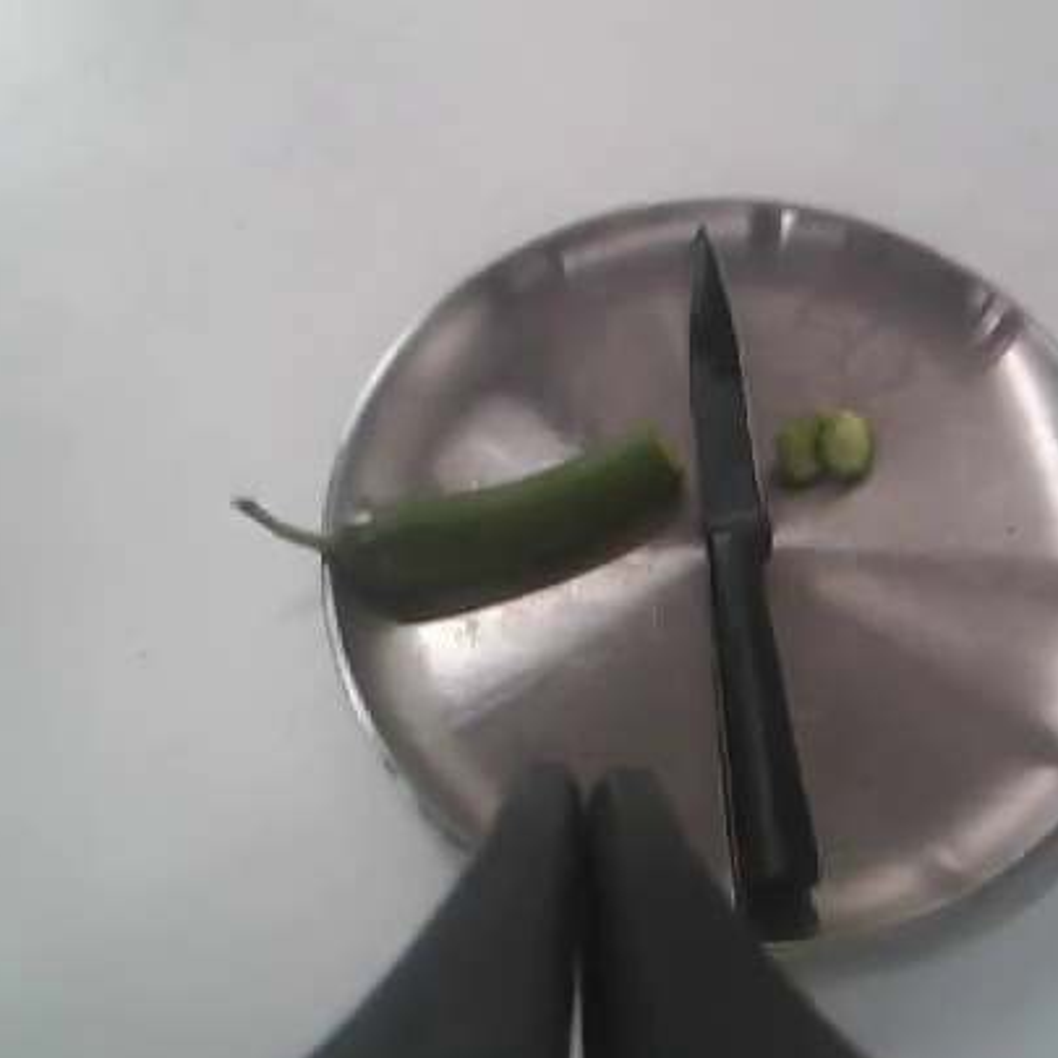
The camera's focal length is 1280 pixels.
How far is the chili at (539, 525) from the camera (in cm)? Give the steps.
Physical size ≈ 12.0 cm
Endpoints: (325, 561), (683, 501)
Size in pixels = sqrt((683 - 325)^2 + (561 - 501)^2) = 363 px
Depth = focal length * physical size / size in pixels = 1280 * 12.0 / 363 = 42.3 cm
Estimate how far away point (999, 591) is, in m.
0.410
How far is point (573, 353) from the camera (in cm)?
45.8
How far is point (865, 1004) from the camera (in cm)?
36.1
